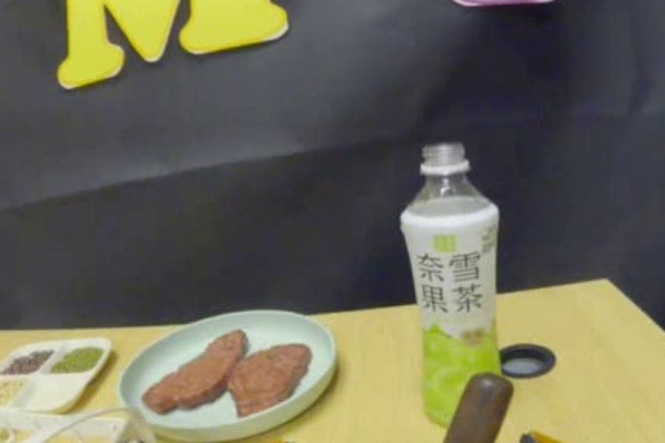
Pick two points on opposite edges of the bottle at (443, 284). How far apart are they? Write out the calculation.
True size ≈ 4.9 cm
Edge pixels: (413, 289), (496, 278)
Size in the image = √((496 - 413)² + (289 - 278)²) = 84 px
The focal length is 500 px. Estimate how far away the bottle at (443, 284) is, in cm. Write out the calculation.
Depth = focal length · true size / size in the image = 500 · 4.9 / 84 = 29.2 cm
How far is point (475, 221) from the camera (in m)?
0.269
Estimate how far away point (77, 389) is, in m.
0.408
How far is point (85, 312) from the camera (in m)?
0.647
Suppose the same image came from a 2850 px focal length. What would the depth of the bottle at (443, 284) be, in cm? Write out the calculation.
Depth = focal length · true size / size in the image = 2850 · 4.9 / 84 = 166.3 cm
